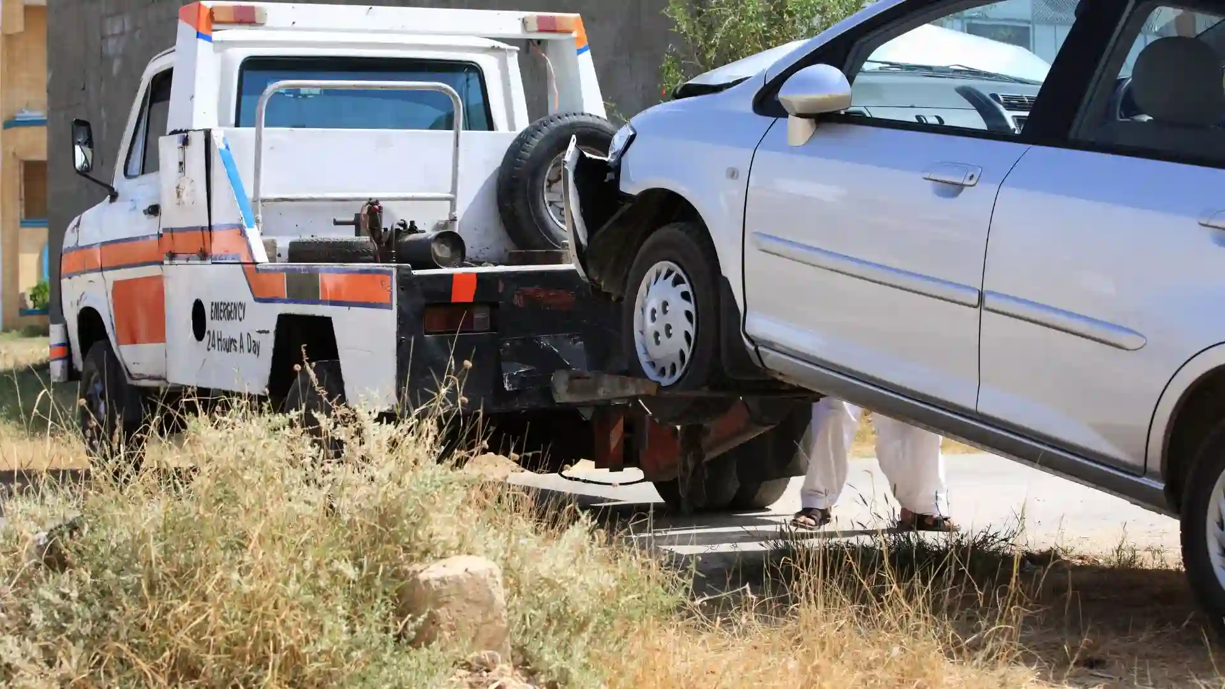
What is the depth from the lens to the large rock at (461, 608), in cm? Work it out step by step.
Opposite edges: (398, 610), (506, 610)
Physical size across the view ≈ 27.7 cm
Size in pixels = 506 - 398 = 108 px
Focal length ≈ 3210 px
Distance = focal length × physical size / size in pixels = 3210 × 27.7 / 108 = 823.3 cm
